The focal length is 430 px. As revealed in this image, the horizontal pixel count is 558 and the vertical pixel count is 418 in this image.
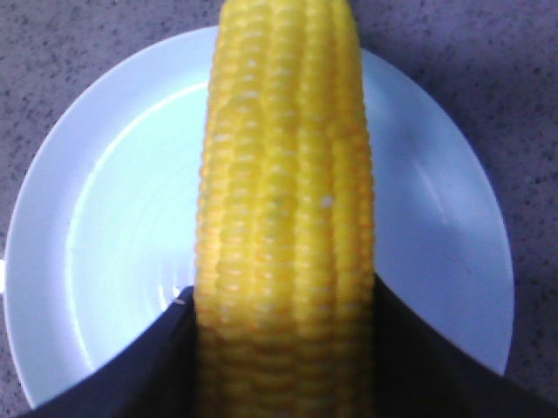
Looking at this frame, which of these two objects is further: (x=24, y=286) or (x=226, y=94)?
(x=24, y=286)

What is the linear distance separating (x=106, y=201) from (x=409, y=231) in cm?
12.2

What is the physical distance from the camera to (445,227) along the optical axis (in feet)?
0.49

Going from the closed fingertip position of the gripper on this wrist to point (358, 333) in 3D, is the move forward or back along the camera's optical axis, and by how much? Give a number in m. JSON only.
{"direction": "back", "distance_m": 0.027}

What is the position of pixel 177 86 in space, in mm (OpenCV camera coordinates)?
(-40, -45, 172)

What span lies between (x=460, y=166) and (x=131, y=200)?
0.13m

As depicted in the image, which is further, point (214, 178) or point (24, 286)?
point (24, 286)

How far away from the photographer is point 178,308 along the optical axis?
9.3 cm

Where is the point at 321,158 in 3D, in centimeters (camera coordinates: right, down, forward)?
(1.0, -0.9, 9.1)

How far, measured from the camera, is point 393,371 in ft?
0.24

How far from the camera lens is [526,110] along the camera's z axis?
0.506ft

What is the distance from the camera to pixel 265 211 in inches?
3.41

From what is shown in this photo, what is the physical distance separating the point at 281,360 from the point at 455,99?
12.1 centimetres

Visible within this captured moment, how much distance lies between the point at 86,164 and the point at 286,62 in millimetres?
115

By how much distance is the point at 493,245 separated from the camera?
0.454ft

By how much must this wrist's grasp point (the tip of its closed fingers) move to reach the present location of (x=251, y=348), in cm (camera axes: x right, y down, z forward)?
(-0.8, -0.3, -3.4)

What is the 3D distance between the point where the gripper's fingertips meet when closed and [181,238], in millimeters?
74

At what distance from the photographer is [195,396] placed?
67mm

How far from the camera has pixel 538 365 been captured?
0.15 metres

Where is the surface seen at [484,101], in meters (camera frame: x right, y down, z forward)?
(0.075, -0.035, 0.157)

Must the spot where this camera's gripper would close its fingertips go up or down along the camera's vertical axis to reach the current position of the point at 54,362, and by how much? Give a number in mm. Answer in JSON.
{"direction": "down", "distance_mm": 32}

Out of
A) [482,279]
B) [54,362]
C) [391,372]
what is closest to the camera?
[391,372]

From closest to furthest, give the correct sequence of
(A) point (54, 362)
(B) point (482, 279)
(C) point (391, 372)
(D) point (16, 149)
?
(C) point (391, 372), (B) point (482, 279), (A) point (54, 362), (D) point (16, 149)

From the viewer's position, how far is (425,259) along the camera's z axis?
6.07 inches

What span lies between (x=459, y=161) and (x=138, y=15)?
0.14 m

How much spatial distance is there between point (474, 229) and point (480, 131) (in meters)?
0.04

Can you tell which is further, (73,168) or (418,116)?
(73,168)
